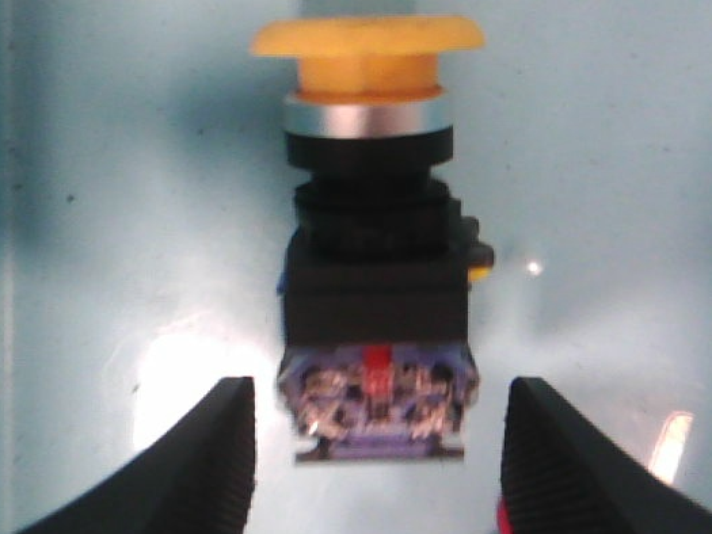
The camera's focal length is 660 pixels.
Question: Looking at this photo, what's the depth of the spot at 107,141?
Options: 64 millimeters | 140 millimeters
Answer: 140 millimeters

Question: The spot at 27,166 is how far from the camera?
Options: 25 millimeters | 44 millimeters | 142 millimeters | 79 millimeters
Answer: 142 millimeters

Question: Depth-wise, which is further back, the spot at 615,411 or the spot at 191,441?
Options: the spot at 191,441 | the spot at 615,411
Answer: the spot at 615,411

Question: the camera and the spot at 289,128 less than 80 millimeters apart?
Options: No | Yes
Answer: No

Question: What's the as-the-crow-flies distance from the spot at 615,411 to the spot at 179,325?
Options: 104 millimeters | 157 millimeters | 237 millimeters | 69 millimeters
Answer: 104 millimeters

